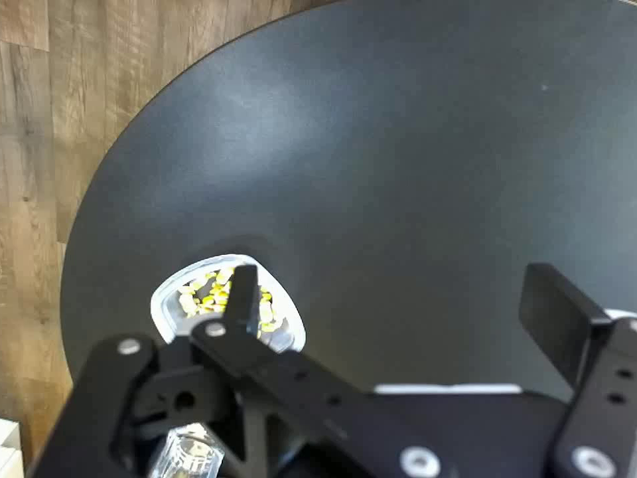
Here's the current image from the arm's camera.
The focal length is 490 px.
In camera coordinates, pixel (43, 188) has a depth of 1.46 metres.
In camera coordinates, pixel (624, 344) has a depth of 0.11 metres.
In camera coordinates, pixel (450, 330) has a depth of 0.64 metres.
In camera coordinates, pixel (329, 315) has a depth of 0.64 metres.
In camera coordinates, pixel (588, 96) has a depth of 0.50 metres.
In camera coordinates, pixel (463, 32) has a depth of 0.48 metres.
